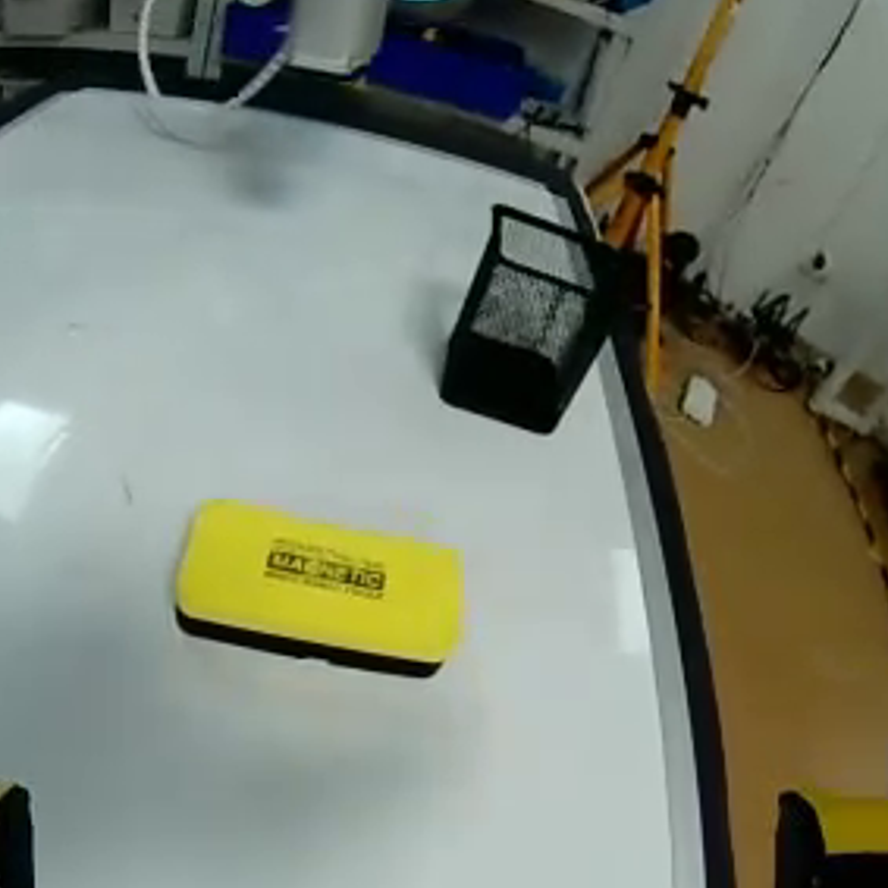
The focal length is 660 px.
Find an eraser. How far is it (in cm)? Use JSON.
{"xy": [318, 588], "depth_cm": 25.4}
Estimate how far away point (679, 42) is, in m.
1.698
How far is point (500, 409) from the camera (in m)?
0.371
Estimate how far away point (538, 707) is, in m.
0.268
